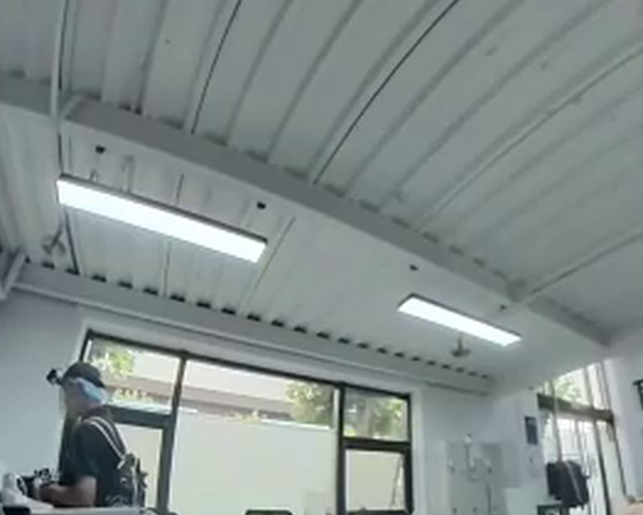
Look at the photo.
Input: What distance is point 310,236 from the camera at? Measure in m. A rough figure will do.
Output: Seen from the camera, point 310,236 lies at a depth of 2.8 m.
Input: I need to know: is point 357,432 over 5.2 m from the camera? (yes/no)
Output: No
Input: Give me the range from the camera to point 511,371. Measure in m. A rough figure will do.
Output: The distance from the camera to point 511,371 comes out to 4.3 m.
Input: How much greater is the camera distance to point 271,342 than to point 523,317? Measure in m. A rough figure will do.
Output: The offset in depth of point 271,342 relative to point 523,317 is 0.7 m.
